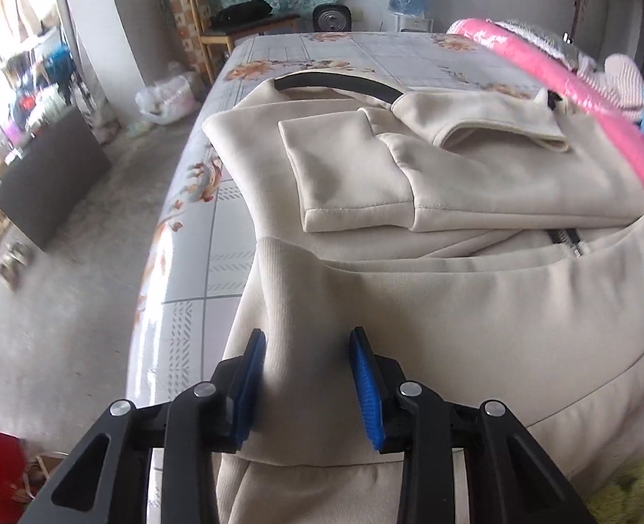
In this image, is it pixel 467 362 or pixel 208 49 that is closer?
pixel 467 362

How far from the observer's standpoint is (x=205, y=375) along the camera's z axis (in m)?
0.133

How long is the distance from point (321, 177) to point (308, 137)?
47 mm

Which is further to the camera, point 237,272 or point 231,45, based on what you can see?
point 231,45

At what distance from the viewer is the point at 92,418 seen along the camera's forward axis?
1.682 feet

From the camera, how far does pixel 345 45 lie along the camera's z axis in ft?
1.378

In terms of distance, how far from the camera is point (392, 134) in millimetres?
189

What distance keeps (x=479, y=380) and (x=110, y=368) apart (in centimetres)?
84.5

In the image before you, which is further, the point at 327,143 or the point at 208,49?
the point at 208,49

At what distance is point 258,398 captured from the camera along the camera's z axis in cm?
9.1

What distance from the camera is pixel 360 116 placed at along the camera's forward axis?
20.6 cm

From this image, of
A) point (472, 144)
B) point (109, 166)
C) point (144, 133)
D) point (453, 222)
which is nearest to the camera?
point (453, 222)

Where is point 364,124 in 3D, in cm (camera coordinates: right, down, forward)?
(3.3, -10.5, 20.0)

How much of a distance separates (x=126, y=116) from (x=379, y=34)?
4.985 ft

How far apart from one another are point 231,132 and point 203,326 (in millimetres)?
150

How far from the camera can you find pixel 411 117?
0.678 feet

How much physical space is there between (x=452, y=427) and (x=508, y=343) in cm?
8.1

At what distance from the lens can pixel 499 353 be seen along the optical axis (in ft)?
0.388

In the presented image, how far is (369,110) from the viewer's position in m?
0.210

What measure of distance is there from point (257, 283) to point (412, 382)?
87 millimetres

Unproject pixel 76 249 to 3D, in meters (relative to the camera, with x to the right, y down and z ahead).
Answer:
(-0.961, -0.055, 0.822)

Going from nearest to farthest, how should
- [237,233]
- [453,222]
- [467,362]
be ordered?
1. [467,362]
2. [453,222]
3. [237,233]

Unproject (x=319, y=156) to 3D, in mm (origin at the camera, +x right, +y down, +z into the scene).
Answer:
(-1, -71, 184)
